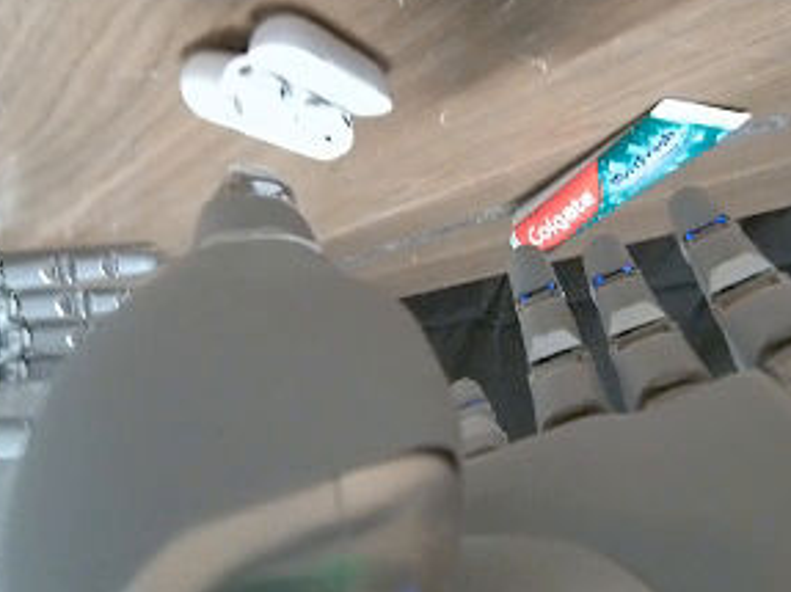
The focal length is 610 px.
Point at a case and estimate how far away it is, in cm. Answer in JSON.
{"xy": [285, 86], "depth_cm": 20.4}
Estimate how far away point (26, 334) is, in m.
0.425
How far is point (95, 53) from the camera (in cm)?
19.5
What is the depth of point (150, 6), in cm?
17.7
